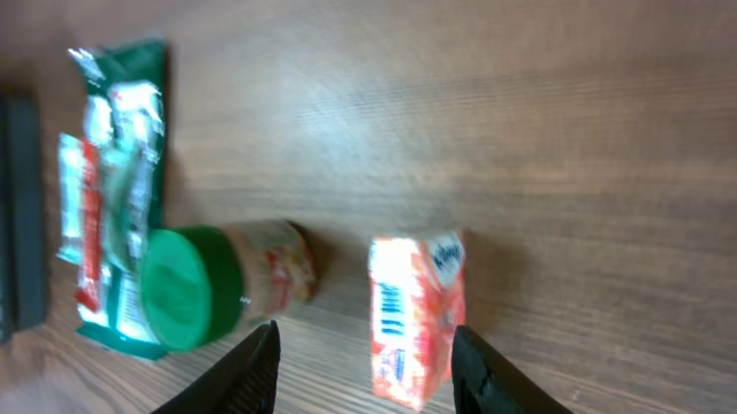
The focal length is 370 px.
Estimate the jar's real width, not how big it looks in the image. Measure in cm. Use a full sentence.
From the image, the width of the jar is estimated at 5.6 cm.

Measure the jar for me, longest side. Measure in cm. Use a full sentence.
The maximum extent of the jar is roughly 9.9 cm.

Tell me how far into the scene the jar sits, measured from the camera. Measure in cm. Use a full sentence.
From the lens, the jar is about 18.9 cm away.

